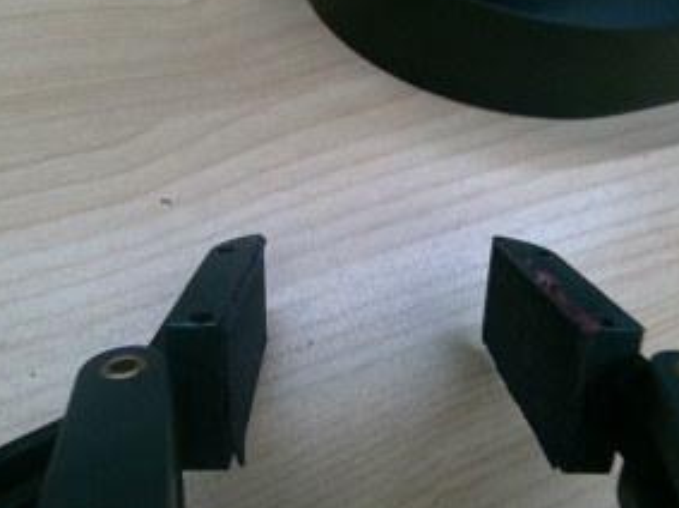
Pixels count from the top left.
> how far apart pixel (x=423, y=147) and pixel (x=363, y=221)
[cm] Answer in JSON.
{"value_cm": 3.0}
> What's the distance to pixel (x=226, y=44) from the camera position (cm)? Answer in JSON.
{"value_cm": 15.4}
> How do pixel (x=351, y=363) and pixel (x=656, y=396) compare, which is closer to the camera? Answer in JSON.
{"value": "pixel (x=656, y=396)"}
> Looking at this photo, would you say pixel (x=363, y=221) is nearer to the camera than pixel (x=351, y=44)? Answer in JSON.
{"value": true}
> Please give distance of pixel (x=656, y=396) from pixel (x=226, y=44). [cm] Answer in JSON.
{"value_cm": 14.1}
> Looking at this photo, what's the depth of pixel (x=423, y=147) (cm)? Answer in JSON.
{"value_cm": 13.9}
